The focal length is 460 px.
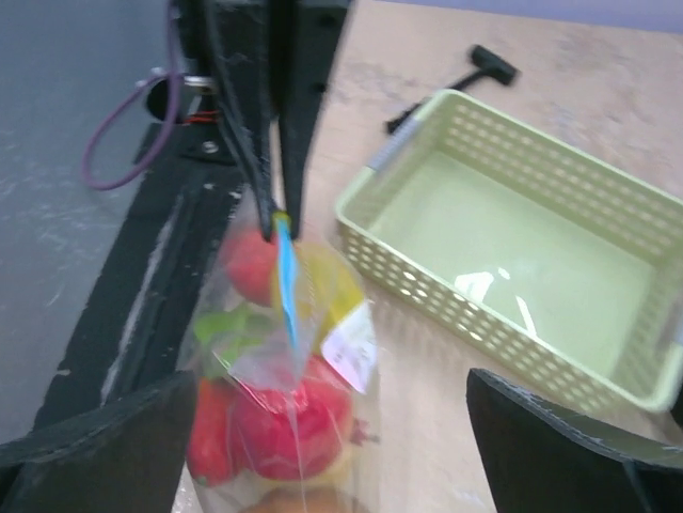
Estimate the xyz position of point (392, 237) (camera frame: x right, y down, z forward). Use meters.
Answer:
(0.053, -0.019, 0.487)

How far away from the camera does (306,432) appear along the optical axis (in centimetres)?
24.3

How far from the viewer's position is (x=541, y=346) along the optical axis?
0.35 meters

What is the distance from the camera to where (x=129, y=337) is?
1.354ft

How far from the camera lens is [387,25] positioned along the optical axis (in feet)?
2.23

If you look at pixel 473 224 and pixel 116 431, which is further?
pixel 473 224

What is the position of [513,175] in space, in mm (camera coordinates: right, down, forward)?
(190, -89, 511)

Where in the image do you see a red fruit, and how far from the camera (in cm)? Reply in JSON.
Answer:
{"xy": [294, 425], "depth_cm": 24.0}

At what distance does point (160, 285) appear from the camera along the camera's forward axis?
441 mm

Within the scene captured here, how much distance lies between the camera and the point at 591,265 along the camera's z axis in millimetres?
478

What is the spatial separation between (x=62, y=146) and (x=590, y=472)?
1.949ft

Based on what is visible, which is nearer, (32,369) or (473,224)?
(32,369)

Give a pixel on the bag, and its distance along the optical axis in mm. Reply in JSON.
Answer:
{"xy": [288, 374], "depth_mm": 243}

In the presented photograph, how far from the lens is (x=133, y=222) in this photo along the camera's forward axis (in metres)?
0.47

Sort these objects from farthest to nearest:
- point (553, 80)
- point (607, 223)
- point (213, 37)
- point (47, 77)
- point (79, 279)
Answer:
1. point (553, 80)
2. point (47, 77)
3. point (607, 223)
4. point (79, 279)
5. point (213, 37)

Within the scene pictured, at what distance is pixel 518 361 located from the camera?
0.40 meters

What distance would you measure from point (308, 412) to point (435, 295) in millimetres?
185

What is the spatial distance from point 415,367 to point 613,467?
35.6 centimetres

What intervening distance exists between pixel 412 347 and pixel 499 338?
82 mm
